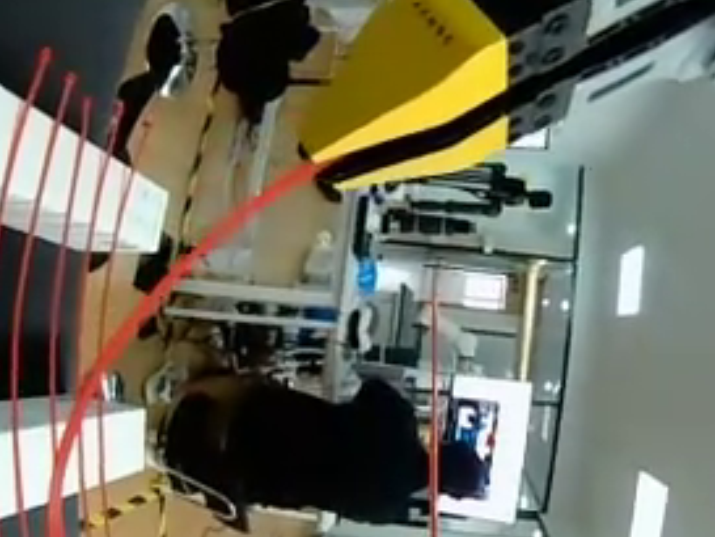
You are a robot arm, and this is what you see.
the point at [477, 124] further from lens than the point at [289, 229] Nope.
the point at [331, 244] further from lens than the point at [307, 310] Yep.
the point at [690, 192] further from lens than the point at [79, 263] Yep.
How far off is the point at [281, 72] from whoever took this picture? 1.93 m.
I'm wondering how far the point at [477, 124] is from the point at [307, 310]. 1.99 m.
